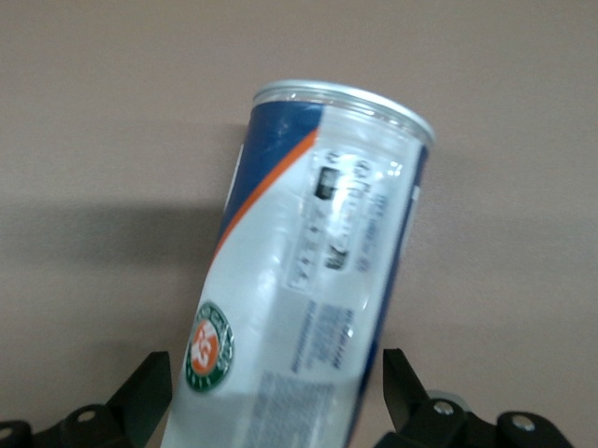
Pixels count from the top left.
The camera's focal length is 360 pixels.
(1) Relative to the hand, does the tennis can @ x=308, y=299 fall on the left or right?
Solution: right
